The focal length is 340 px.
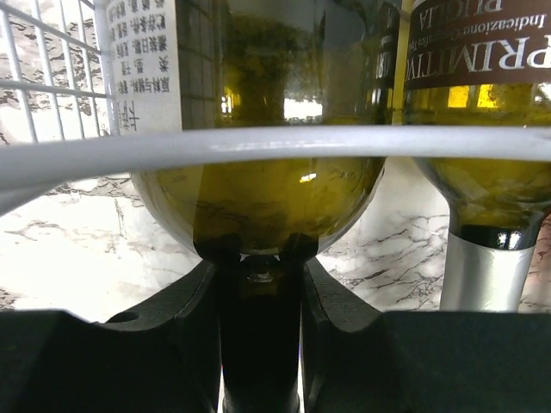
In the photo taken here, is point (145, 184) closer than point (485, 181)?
Yes

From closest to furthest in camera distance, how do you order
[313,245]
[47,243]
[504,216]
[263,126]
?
1. [263,126]
2. [313,245]
3. [504,216]
4. [47,243]

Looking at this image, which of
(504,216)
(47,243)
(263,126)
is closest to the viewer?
(263,126)

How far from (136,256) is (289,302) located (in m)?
0.079

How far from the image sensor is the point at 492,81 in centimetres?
9.0

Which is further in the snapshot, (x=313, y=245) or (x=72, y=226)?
(x=72, y=226)

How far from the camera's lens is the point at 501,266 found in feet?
0.395

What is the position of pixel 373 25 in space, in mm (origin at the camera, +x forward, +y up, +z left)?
(73, 40, -21)

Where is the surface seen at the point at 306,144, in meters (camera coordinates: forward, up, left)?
(0.043, 0.008, -0.003)

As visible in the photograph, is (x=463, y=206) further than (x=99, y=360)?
Yes

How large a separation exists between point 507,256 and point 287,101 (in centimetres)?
10.1

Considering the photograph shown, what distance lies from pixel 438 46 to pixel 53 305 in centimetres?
18.2

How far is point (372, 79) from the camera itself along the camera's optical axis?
0.077m

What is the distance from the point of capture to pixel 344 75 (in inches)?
2.86

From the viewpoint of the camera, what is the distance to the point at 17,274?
0.143 m

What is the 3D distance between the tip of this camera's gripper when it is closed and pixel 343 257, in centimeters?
4.6

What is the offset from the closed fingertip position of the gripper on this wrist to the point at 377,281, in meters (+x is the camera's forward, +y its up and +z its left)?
(0.030, -0.019, -0.059)

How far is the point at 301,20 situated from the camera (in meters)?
0.065

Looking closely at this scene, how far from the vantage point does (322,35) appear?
68mm

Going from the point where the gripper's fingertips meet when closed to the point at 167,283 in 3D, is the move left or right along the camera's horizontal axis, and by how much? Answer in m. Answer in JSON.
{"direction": "left", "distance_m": 0.045}

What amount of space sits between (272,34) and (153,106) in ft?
0.089

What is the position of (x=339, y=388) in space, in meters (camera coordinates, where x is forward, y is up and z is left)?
(0.057, -0.030, -0.010)

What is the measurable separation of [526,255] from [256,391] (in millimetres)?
108

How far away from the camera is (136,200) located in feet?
0.473

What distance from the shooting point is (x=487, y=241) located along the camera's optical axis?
4.69 inches

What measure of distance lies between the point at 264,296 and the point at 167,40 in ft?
0.245

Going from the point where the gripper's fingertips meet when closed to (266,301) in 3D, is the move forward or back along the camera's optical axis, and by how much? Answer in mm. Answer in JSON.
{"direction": "back", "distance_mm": 43}
